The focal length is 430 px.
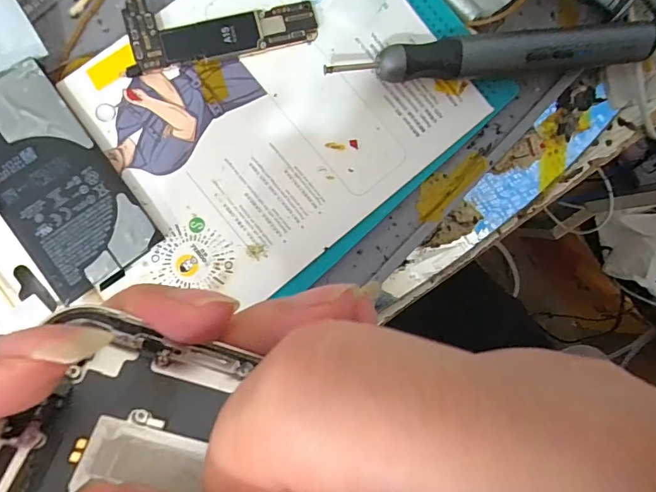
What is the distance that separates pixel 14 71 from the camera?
16.3 cm

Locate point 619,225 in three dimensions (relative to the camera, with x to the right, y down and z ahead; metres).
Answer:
(0.474, -0.033, 0.717)

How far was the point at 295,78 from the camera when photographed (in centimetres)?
18.2

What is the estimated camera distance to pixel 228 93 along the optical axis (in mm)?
178

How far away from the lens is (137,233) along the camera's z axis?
0.537 ft

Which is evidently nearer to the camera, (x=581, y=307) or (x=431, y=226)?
(x=431, y=226)

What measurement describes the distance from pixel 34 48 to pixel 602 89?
0.825 feet

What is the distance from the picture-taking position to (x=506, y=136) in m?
0.197

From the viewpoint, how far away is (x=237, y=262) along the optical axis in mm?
172

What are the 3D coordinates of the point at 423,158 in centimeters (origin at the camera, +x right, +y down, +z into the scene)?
(4.1, -3.7, 18.5)

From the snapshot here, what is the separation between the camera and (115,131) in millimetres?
172

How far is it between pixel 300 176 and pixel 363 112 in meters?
0.039

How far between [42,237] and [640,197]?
501mm

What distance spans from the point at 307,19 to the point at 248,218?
0.088 meters

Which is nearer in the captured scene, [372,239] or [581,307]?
[372,239]

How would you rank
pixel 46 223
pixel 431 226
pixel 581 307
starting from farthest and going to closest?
1. pixel 581 307
2. pixel 431 226
3. pixel 46 223

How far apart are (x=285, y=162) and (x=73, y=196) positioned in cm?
8.3

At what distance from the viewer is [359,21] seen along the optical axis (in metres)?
0.186

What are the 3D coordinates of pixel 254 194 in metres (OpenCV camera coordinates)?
(-0.030, -0.021, 0.175)

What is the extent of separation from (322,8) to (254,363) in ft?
0.500

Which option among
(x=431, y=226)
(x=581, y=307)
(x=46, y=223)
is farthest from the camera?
(x=581, y=307)

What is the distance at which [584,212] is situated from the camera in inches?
21.58

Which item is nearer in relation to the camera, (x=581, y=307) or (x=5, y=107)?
(x=5, y=107)
